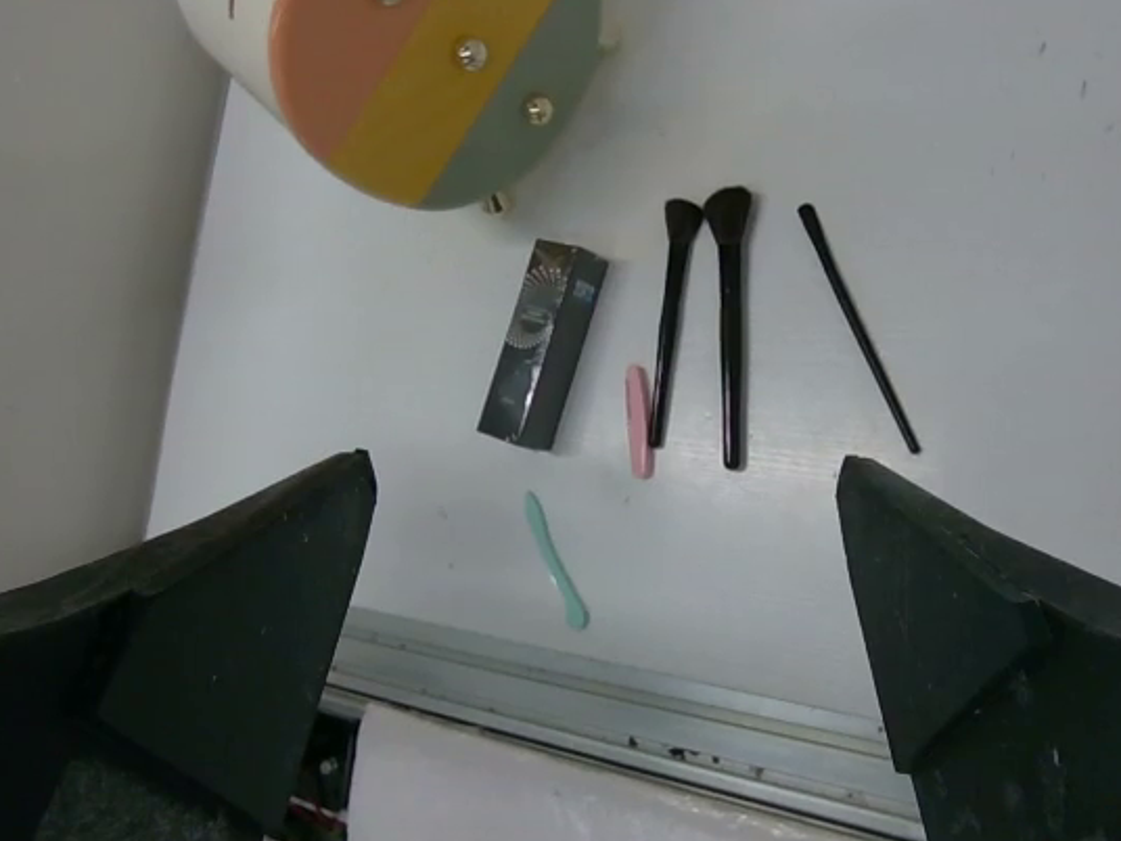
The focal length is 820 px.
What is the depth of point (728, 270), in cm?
55.1
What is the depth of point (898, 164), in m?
0.52
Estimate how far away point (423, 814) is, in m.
0.60
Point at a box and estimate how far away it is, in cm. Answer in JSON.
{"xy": [561, 285], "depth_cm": 57.6}
